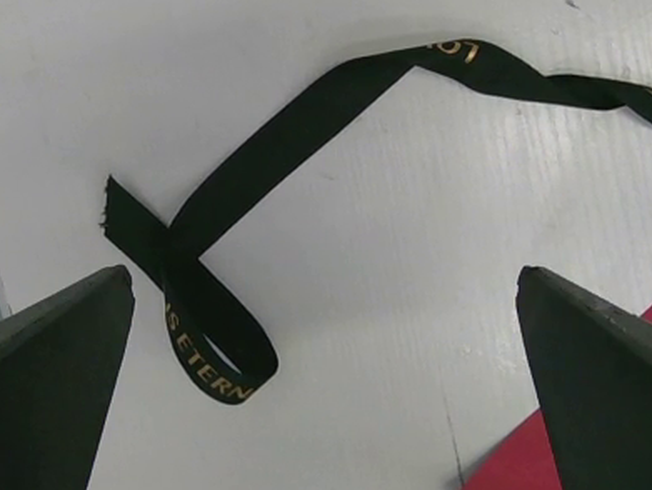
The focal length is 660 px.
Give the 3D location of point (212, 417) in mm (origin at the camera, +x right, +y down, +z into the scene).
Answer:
(-57, 86, 334)

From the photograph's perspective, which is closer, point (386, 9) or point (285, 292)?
point (386, 9)

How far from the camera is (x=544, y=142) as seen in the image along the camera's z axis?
11.32 inches

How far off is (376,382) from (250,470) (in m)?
0.081

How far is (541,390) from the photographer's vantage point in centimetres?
13.4

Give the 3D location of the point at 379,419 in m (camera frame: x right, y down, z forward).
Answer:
(0.026, 0.085, 0.324)

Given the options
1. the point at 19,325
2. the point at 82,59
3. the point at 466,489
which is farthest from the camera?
the point at 466,489

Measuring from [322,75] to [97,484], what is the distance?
241mm

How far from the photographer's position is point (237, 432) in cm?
33.4

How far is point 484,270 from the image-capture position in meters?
0.303

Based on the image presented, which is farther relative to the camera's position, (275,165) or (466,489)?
(466,489)

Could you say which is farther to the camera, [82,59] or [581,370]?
[82,59]

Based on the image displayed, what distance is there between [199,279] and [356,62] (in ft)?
0.412

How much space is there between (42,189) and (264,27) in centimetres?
13.4

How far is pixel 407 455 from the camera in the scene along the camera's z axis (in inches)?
12.88

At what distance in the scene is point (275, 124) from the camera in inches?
11.70

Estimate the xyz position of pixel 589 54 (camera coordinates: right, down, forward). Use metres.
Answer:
(0.114, -0.083, 0.277)

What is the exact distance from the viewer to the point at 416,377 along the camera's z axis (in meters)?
0.318

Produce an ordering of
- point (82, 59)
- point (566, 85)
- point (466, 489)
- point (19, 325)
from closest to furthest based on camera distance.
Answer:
1. point (19, 325)
2. point (566, 85)
3. point (82, 59)
4. point (466, 489)

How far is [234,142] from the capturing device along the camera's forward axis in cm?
30.2

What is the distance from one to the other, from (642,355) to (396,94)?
21.5 centimetres

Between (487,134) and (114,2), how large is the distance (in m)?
0.180

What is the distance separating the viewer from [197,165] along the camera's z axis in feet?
1.005
